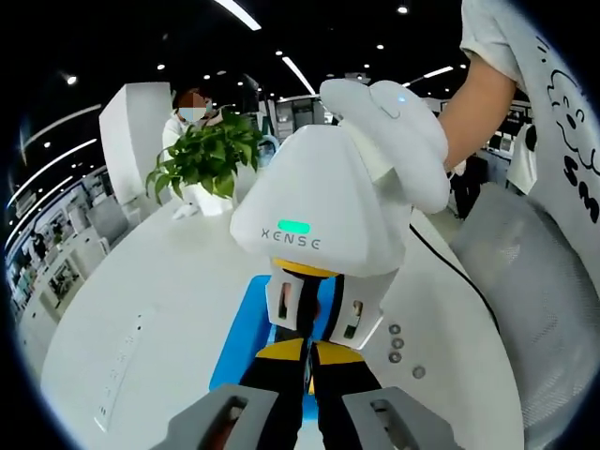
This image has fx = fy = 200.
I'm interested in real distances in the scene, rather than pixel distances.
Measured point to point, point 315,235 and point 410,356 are 22 cm apart.
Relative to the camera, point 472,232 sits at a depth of 28 cm.
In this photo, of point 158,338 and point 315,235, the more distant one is point 158,338.
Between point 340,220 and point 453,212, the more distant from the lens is point 453,212.
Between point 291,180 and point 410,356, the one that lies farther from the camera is point 410,356.
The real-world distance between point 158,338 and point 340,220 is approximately 35 cm.
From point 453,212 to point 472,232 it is 202 cm.
